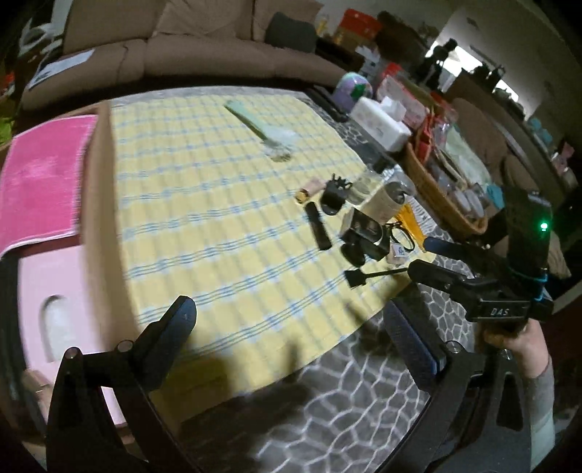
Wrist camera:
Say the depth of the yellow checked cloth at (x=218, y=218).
26.2 centimeters

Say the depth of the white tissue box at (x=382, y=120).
50.5 centimeters

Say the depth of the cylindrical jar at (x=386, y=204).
31.7 centimeters

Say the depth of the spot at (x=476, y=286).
12.3 centimeters

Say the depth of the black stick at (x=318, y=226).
30.5 centimeters

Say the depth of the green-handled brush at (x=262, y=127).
39.5 centimeters

